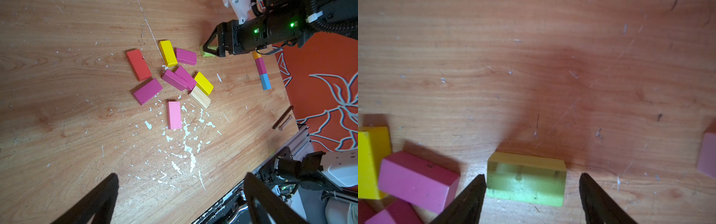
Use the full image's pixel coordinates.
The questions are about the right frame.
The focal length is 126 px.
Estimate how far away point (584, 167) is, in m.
0.108
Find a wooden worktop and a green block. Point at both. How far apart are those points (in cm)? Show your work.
Wooden worktop: pixel (532, 67), depth: about 10.2 cm
Green block: pixel (524, 179), depth: about 9.0 cm
Gap across the image: about 7.9 cm
Depth gap = 10.2 - 9.0 = 1.2 cm
Total distance = sqrt(gap across the image^2 + depth gap^2) = sqrt(7.9^2 + 1.2^2) = 8.0 cm
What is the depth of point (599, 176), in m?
0.108
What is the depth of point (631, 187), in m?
0.107
